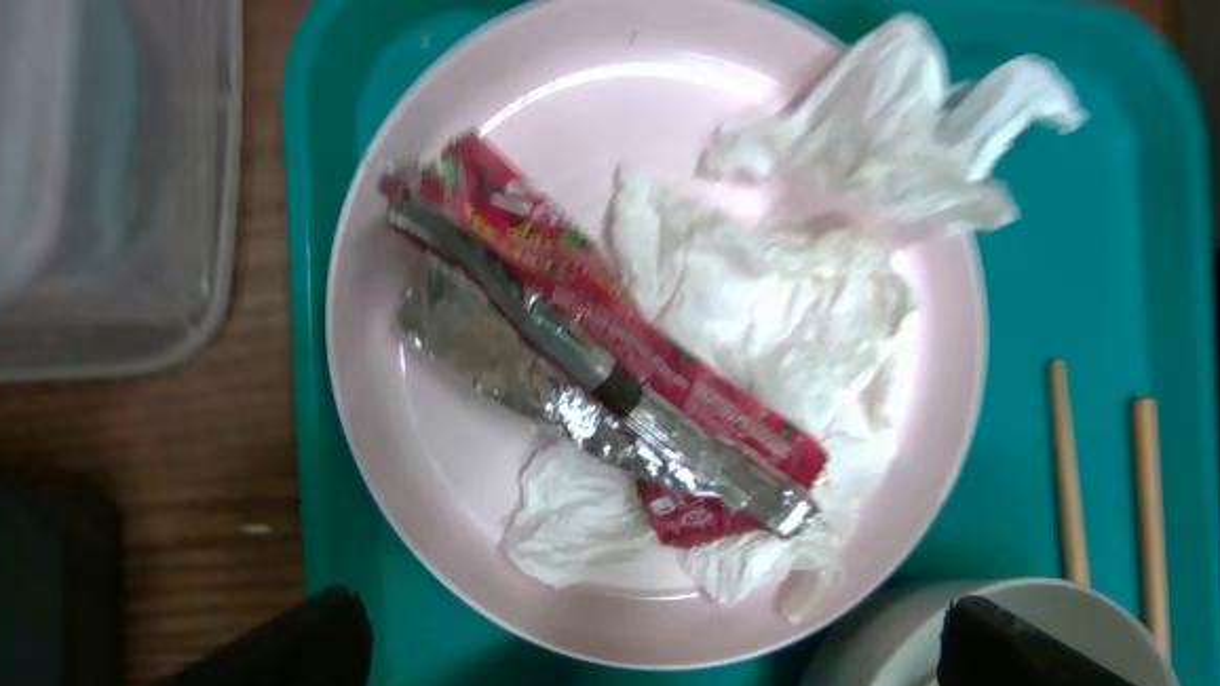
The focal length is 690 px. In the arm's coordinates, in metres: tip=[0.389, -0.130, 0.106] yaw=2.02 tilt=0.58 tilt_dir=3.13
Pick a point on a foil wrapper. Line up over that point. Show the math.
Foil wrapper: pixel (594, 391)
Going straight down, the gripper lands at: (554, 520)
Offset right in the picture ≈ 0.002 m
Offset up in the picture ≈ 0.034 m
Picture right, in the arm's axes = (cos(yaw), sin(yaw)) = (cos(2.02), sin(2.02)) = (-0.434, 0.901)
Picture up, in the arm's axes = (-sin(yaw), cos(yaw)) = (-0.901, -0.434)
Move = offset right * picture right + offset up * picture up = 0.002 * (-0.434, 0.901) + 0.034 * (-0.901, -0.434) = (-0.032, -0.013) m
New position = tip + move = (0.389, -0.130) + (-0.032, -0.013) = (0.357, -0.143) m
Length of the move = sqrt((-0.032)^2 + (-0.013)^2) = 0.035 m
Lined up already (within 0.02 m)? 0.035 >= 0.02, so no
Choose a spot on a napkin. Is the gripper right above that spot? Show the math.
Napkin: pixel (826, 275)
Going straight down, the gripper lands at: (554, 520)
Offset right in the picture ≈ 0.082 m
Offset up in the picture ≈ 0.074 m
Picture right, in the arm's axes = (cos(yaw), sin(yaw)) = (cos(2.02), sin(2.02)) = (-0.434, 0.901)
Picture up, in the arm's axes = (-sin(yaw), cos(yaw)) = (-0.901, -0.434)
Move = offset right * picture right + offset up * picture up = 0.082 * (-0.434, 0.901) + 0.074 * (-0.901, -0.434) = (-0.102, 0.042) m
New position = tip + move = (0.389, -0.130) + (-0.102, 0.042) = (0.287, -0.088) m
Length of the move = sqrt((-0.102)^2 + 0.042^2) = 0.110 m
Lined up (within 0.02 m)? 0.110 >= 0.02, so no
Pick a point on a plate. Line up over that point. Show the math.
Plate: pixel (530, 148)
Going straight down, the gripper lands at: (554, 520)
Offset right in the picture ≈ -0.009 m
Offset up in the picture ≈ 0.103 m
Picture right, in the arm's axes = (cos(yaw), sin(yaw)) = (cos(2.02), sin(2.02)) = (-0.434, 0.901)
Picture up, in the arm's axes = (-sin(yaw), cos(yaw)) = (-0.901, -0.434)
Move = offset right * picture right + offset up * picture up = -0.009 * (-0.434, 0.901) + 0.103 * (-0.901, -0.434) = (-0.089, -0.053) m
New position = tip + move = (0.389, -0.130) + (-0.089, -0.053) = (0.300, -0.183) m
Length of the move = sqrt((-0.089)^2 + (-0.053)^2) = 0.104 m
Lined up already (within 0.02 m)? 0.104 >= 0.02, so no
